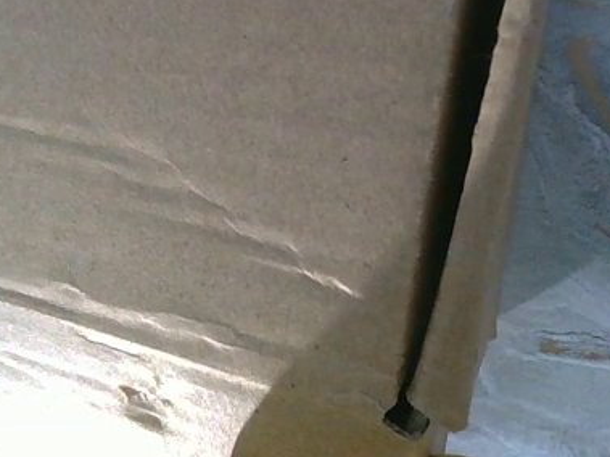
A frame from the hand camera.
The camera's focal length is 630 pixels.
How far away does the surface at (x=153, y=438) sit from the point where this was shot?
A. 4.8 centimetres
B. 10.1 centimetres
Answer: B. 10.1 centimetres
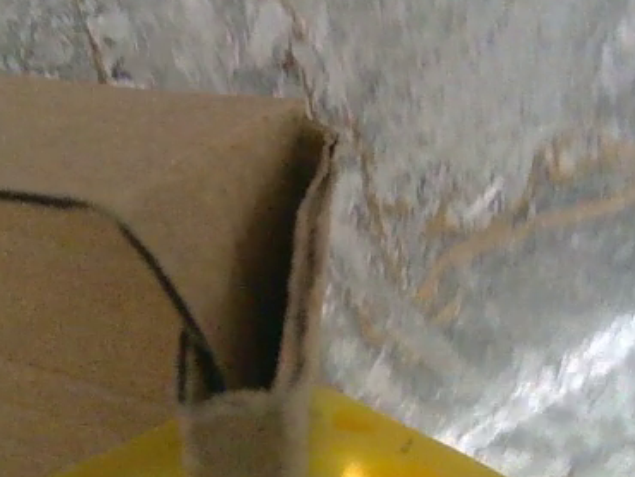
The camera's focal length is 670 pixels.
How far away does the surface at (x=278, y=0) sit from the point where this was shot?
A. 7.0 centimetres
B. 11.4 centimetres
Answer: B. 11.4 centimetres
